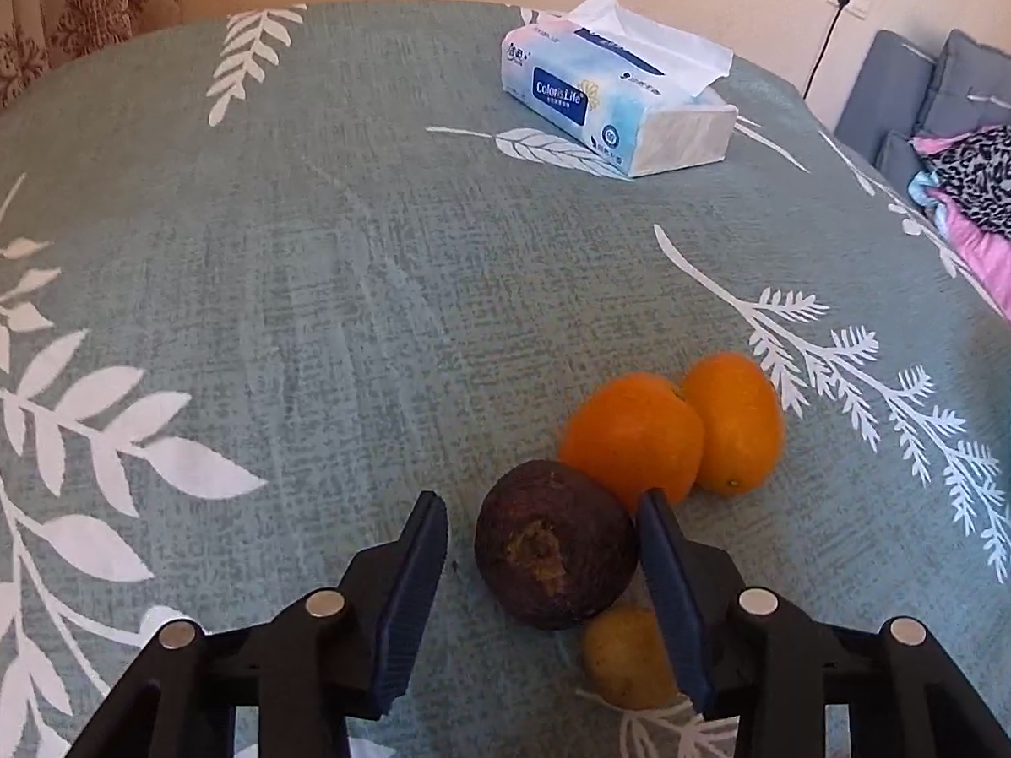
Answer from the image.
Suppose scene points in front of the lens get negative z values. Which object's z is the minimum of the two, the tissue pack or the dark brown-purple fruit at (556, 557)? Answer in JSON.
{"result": "the tissue pack"}
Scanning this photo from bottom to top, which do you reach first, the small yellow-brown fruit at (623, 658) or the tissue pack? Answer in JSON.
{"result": "the small yellow-brown fruit"}
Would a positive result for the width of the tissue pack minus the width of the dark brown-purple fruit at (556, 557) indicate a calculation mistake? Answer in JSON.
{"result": "no"}
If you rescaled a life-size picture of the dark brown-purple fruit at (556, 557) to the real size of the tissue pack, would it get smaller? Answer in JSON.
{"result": "no"}
